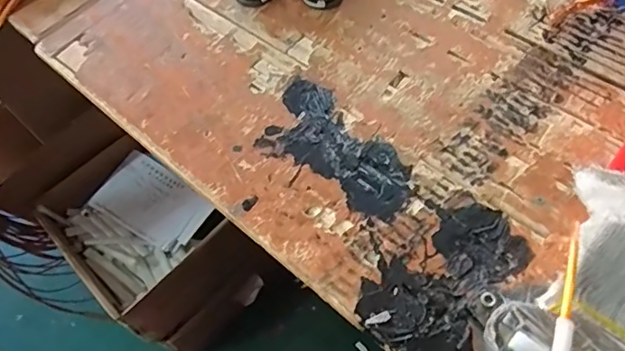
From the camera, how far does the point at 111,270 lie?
1.023m

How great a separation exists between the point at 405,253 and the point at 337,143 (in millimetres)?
127

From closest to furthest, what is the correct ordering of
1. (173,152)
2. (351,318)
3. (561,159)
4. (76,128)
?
(351,318), (561,159), (173,152), (76,128)

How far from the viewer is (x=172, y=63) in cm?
57.2

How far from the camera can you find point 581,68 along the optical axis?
20.28 inches

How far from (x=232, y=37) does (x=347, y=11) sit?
0.135m

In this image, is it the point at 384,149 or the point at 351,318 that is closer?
the point at 351,318

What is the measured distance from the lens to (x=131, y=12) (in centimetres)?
62.5

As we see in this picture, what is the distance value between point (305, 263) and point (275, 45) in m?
0.261

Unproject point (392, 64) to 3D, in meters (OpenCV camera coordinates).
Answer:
(0.085, -0.118, 0.538)

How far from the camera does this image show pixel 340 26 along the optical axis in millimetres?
575

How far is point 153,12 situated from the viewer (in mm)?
623

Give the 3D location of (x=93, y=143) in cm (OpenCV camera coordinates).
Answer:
(-43.6, -6.5, 102.5)

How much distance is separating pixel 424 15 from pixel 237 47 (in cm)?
21.3

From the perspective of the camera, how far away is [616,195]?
0.342m

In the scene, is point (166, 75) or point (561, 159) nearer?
point (561, 159)

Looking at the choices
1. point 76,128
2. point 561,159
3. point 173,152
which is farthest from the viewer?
point 76,128

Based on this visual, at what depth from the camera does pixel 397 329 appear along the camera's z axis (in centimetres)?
39.7

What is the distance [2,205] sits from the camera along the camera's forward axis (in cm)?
95.5

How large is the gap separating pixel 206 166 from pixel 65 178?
2.187 feet

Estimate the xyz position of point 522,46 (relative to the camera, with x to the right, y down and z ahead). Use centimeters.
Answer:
(22.3, -13.7, 53.6)

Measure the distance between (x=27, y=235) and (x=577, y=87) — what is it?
1016 millimetres

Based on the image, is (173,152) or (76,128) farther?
(76,128)
